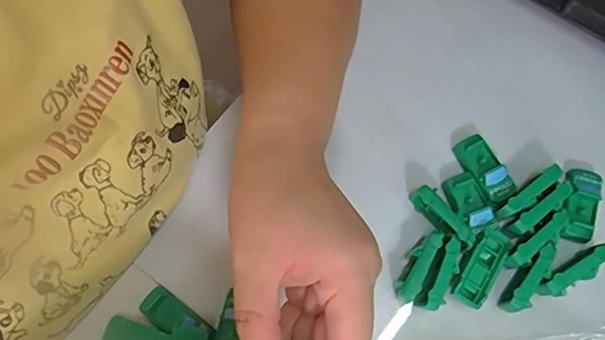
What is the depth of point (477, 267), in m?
0.28
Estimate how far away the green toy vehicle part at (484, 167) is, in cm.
30.8
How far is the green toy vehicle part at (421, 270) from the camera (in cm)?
29.0
